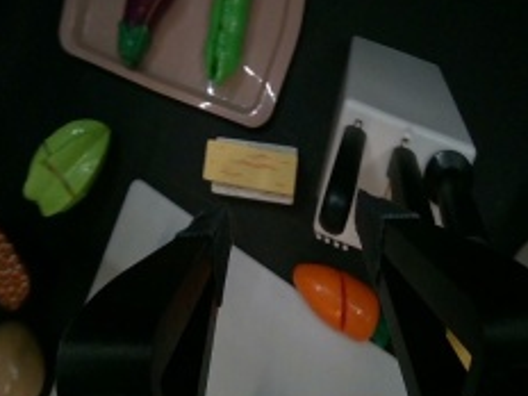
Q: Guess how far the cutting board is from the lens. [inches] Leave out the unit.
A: 12.4
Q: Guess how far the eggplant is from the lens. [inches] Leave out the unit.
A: 12.4
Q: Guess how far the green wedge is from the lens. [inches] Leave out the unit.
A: 12.3
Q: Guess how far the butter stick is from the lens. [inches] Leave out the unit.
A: 11.8
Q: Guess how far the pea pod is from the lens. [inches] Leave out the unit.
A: 12.2
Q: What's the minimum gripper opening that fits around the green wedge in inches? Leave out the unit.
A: 2.0
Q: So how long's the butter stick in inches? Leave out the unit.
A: 3.1
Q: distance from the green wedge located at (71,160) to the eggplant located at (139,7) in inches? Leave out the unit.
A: 4.6
